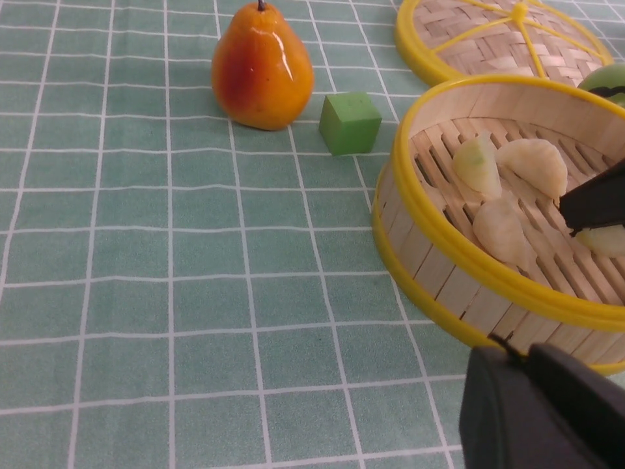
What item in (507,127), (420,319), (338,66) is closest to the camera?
(420,319)

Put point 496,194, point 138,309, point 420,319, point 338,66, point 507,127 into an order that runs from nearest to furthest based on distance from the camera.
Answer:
point 138,309 → point 420,319 → point 496,194 → point 507,127 → point 338,66

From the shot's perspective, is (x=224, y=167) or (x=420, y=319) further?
(x=224, y=167)

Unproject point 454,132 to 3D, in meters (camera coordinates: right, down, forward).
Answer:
(0.109, -0.078, 0.457)

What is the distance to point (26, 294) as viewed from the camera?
332mm

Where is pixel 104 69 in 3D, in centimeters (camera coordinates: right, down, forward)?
(-17.2, -13.7, 48.3)

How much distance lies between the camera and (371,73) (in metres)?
0.54

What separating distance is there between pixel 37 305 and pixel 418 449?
0.735ft

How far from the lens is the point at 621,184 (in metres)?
0.34

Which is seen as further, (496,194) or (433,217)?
(496,194)

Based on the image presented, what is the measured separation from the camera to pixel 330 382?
32.8cm

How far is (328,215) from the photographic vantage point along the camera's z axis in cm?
41.4

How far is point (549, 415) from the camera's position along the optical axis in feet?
0.30

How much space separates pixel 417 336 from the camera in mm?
358

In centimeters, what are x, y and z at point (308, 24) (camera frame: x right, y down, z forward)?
(-0.4, -20.7, 58.4)

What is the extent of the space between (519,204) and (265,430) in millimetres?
240

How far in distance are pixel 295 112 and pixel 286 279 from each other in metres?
0.15

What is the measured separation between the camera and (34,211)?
1.221 ft

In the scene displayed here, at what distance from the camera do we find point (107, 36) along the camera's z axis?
514mm

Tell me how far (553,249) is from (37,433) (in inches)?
12.68

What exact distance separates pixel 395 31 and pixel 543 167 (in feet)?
0.77

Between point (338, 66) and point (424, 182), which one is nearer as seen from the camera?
point (424, 182)

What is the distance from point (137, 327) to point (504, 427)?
10.73 inches
